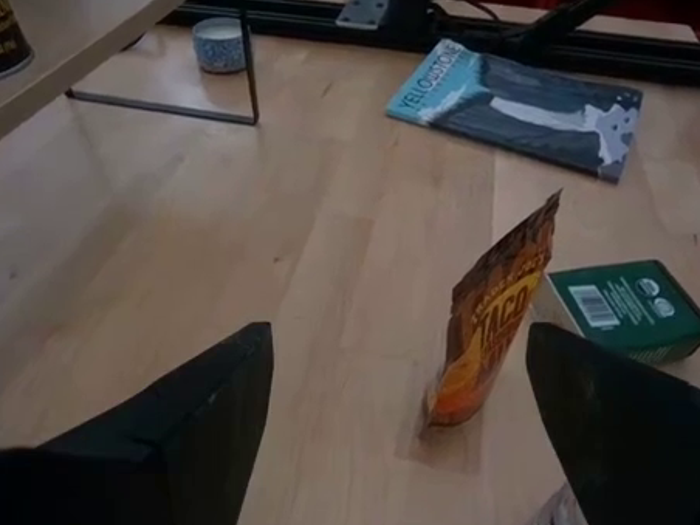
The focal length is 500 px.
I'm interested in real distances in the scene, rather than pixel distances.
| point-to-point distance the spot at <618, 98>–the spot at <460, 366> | 40.3 cm |
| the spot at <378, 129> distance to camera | 46.2 cm |
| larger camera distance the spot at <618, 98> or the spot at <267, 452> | the spot at <618, 98> |
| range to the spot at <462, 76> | 51.4 cm |
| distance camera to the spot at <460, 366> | 21.5 cm |
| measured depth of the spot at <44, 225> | 36.8 cm |
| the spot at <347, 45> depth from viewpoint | 58.4 cm |
